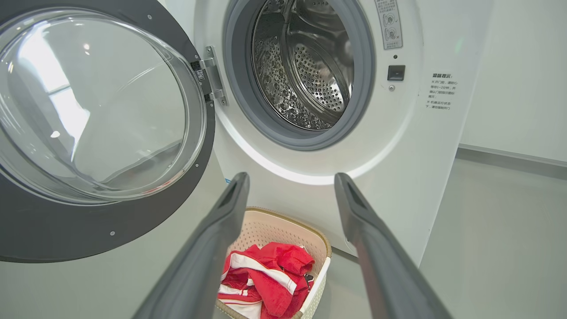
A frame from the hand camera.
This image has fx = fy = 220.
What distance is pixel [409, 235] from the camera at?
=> 43.6 cm
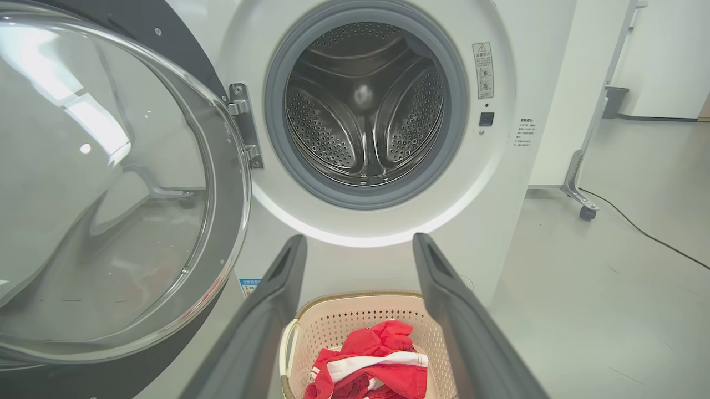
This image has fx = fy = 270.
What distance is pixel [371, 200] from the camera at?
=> 50.9 cm
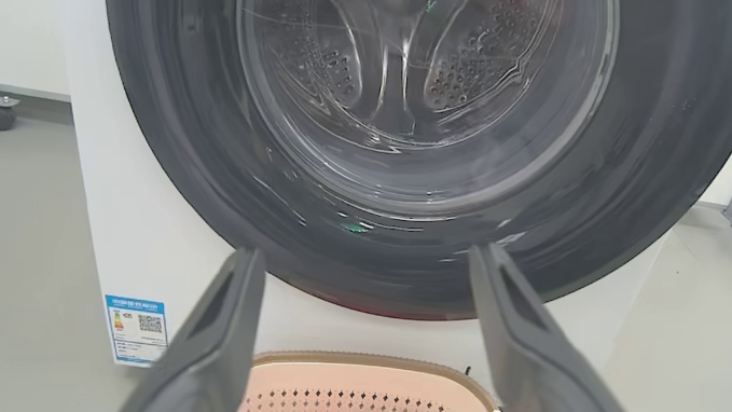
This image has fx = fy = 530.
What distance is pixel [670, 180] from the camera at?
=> 37.0 cm
